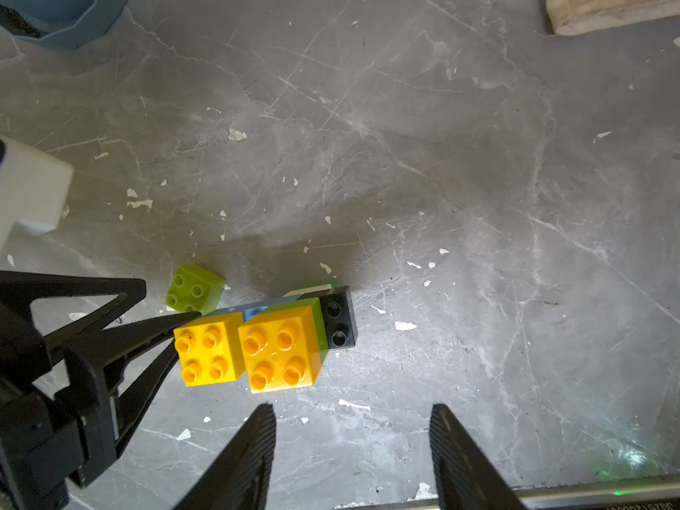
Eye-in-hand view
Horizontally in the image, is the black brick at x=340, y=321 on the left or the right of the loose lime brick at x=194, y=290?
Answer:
right
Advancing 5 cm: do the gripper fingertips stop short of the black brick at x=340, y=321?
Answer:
Yes.
